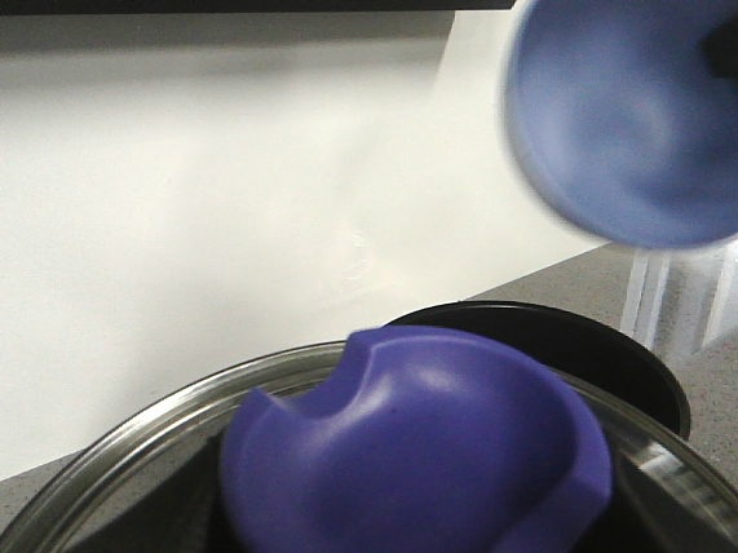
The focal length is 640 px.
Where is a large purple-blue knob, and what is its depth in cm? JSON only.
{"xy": [423, 487], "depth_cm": 10.6}
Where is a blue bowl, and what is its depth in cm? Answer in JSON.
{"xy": [648, 149], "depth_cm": 33.1}
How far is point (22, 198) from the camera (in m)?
0.379
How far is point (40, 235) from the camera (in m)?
0.393
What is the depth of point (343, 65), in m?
0.483
